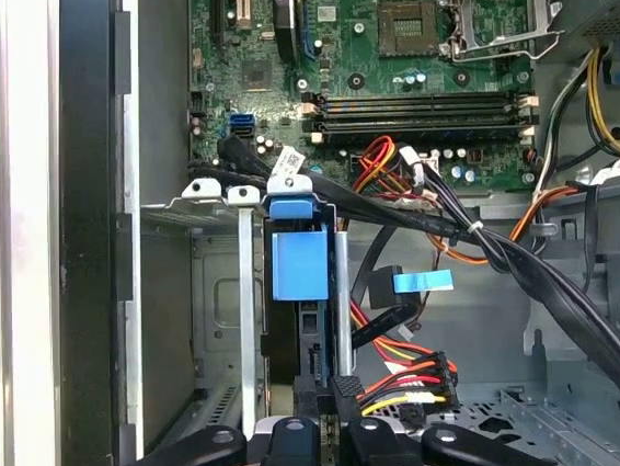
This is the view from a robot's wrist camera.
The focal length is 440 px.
1. Which is at less depth: the blue tag near (422, 280) or pixel (469, 302)?
the blue tag near (422, 280)
2. Between the blue tag near (422, 280) and the disk near (299, 270), how far is it?
4.5 cm
3. Could you work out the distance between pixel (497, 50) and pixel (509, 165)?
8.1 cm
4. How far does the camera sit from the disk near (299, 270)?
16.7 cm
5. Camera-to-pixel (607, 16) range?
26.0 cm
